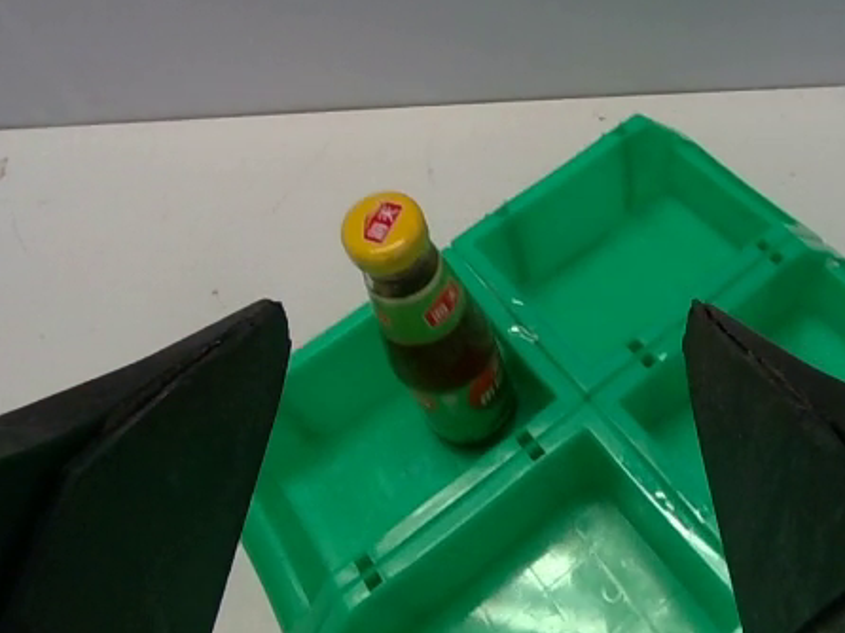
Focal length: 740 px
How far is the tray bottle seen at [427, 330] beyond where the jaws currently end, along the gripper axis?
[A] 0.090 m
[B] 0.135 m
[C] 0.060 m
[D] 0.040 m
[A] 0.090 m
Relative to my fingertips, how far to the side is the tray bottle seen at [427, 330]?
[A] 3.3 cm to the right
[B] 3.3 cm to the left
[B] 3.3 cm to the left
